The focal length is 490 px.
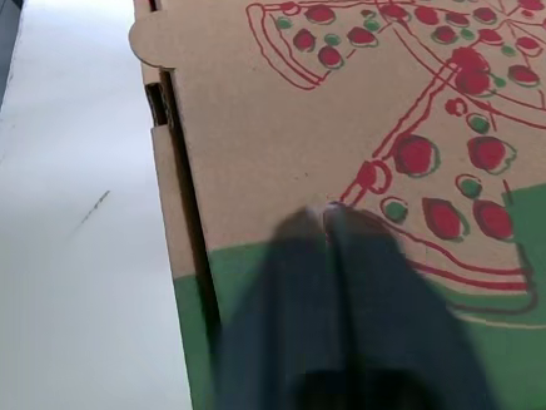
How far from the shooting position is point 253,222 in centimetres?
9.8

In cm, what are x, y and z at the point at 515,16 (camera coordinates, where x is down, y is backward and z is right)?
(-5.9, -14.8, 7.7)

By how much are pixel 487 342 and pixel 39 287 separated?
144 mm

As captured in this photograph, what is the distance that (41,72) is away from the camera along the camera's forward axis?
234 millimetres

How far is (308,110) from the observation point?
0.119 m

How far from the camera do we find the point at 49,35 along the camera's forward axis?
25.0 cm

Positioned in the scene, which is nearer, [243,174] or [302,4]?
[243,174]

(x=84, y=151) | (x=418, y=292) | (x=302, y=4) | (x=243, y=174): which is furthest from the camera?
(x=84, y=151)

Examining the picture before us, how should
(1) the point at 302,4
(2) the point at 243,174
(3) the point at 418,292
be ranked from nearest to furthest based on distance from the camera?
(3) the point at 418,292
(2) the point at 243,174
(1) the point at 302,4

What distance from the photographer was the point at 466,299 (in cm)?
9.8

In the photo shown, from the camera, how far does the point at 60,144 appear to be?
0.207 m

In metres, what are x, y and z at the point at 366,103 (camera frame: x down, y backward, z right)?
(-0.026, -0.123, 0.024)

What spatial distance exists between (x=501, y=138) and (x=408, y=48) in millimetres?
36

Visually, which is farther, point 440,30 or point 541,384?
point 440,30

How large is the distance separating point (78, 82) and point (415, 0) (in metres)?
0.160

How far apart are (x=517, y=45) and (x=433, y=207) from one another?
0.222ft

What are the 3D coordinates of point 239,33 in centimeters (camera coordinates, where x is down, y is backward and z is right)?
(-4.6, -12.9, -0.9)

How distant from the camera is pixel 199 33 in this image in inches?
4.95

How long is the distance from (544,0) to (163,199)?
0.467 ft

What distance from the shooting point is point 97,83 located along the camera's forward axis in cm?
22.9

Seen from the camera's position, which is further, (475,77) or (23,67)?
(23,67)

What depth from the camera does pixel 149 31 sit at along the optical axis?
0.405 feet

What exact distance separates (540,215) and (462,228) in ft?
0.067
